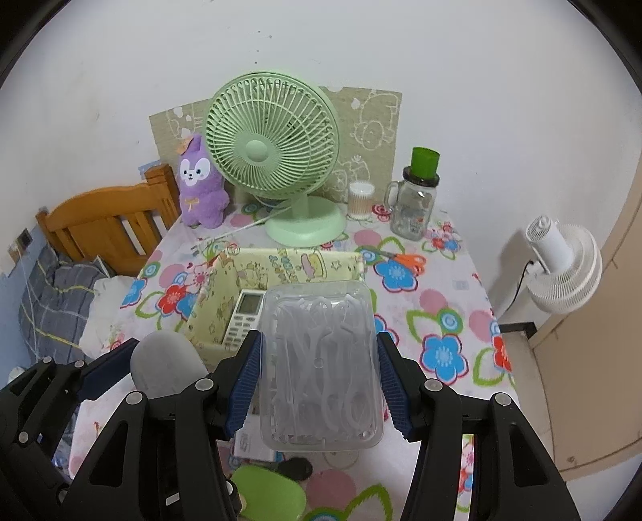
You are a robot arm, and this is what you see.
[request] Estimate the camera's range to pixel 387,245. Roughly is fine.
[reply] approximately 48 centimetres
[request] Work out which of pixel 171,216 and pixel 132,263 is closer to the camera.
[reply] pixel 171,216
[request] closest to cam between pixel 352,430 and pixel 197,441?
[reply] pixel 197,441
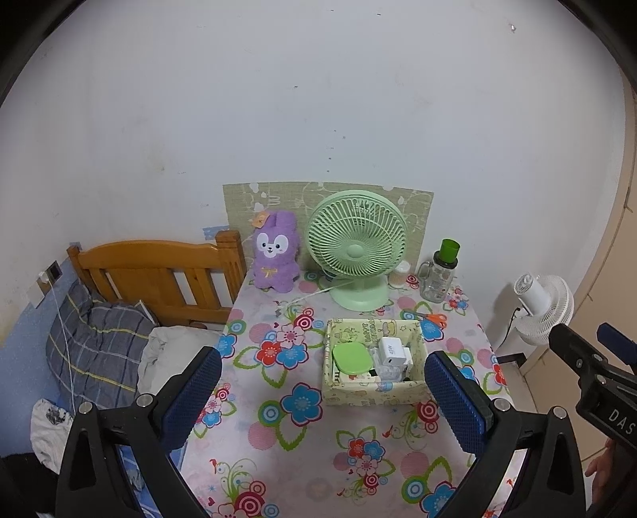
[request] Estimate the camera's range to pixel 270,396. Roughly is fine.
[reply] approximately 45 centimetres
[request] Work out which of pixel 315,344 and pixel 518,374 is closer to the camera.
[reply] pixel 315,344
[request] closest to cam between pixel 279,414 and pixel 238,211?
[reply] pixel 279,414
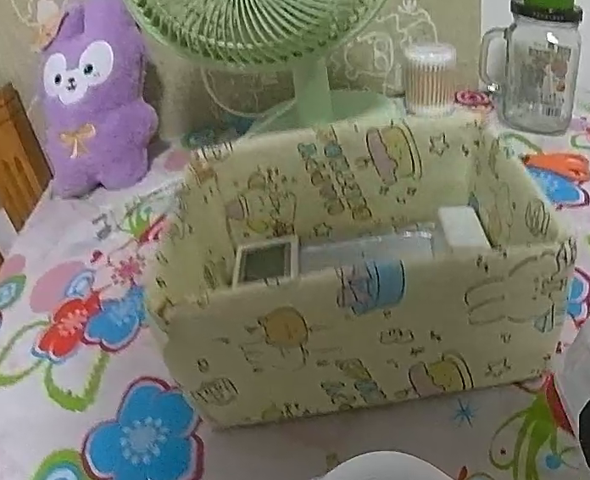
[request] Estimate the camera's range to pixel 353,136. Roughly is fine.
[reply] approximately 34 centimetres
[request] Work out which of pixel 453,125 and pixel 379,301 is closer to the camera.
[reply] pixel 379,301
[request] closest to cam between pixel 466,406 and pixel 577,114?
[reply] pixel 466,406
